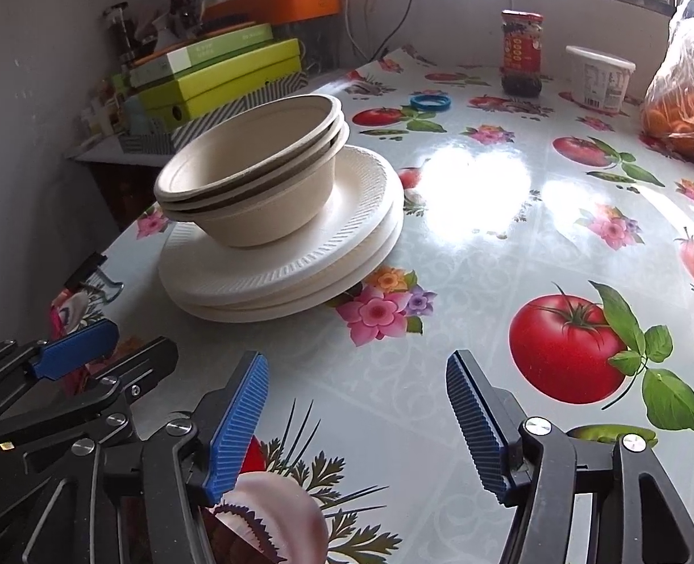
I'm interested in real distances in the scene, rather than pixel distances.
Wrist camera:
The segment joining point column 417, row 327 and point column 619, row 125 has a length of 0.450 m.
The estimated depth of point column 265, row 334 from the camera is 0.189 m.
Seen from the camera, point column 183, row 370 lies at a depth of 0.178 m.
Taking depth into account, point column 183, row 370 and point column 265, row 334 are 0.053 m apart.
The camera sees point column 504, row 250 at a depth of 0.205 m.
